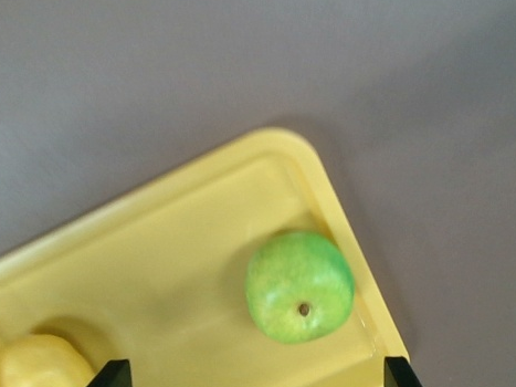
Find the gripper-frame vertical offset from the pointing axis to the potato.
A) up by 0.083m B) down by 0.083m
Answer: B
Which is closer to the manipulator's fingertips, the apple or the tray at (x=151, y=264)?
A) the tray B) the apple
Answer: B
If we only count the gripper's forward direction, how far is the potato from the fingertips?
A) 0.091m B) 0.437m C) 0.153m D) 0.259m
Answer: C
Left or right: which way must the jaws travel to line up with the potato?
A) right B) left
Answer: B
